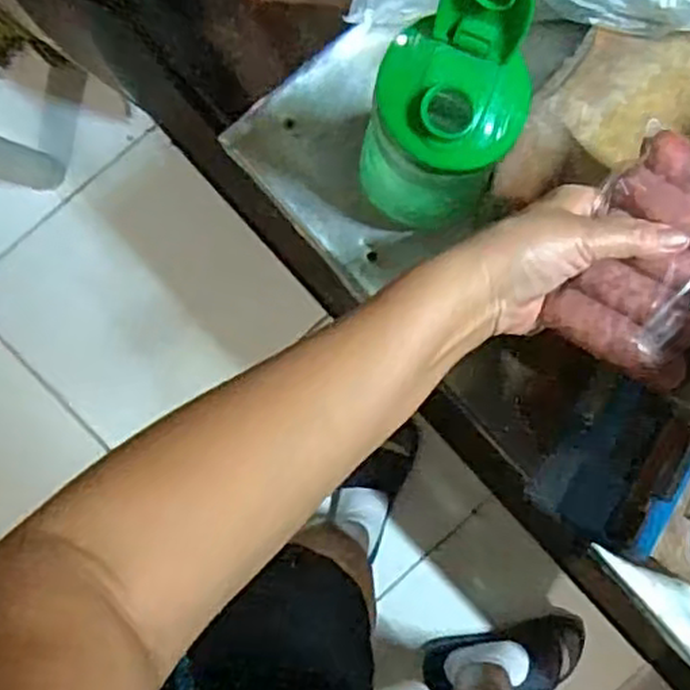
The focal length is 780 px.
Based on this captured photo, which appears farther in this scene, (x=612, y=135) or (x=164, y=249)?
(x=164, y=249)

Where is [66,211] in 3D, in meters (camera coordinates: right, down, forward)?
(-0.403, -0.202, 1.261)

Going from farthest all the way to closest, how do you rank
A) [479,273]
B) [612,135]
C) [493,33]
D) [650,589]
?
[650,589] → [612,135] → [479,273] → [493,33]

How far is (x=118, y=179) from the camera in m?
1.26

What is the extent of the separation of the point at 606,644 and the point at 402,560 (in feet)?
1.20

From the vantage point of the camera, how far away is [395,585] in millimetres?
1247

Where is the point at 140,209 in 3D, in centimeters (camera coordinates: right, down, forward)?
(-30.4, -21.2, 127.9)

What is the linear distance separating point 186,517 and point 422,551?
0.97 metres

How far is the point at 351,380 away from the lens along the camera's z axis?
0.37 m

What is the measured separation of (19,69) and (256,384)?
1.02 metres

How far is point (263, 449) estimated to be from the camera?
1.157ft

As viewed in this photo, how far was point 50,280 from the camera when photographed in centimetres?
130.0

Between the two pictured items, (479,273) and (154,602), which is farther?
(479,273)

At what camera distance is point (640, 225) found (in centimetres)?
38.8

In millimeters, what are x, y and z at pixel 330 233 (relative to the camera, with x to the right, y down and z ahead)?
(-7, -85, 598)

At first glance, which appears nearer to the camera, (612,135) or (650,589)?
(612,135)

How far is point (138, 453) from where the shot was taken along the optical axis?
1.157 feet

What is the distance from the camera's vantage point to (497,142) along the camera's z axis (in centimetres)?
35.7

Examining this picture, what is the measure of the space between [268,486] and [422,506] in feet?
3.07

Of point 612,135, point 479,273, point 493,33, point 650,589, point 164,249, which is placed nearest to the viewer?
point 493,33

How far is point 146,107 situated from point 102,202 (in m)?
0.16

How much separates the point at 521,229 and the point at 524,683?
967 mm

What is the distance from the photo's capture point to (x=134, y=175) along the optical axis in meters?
1.26
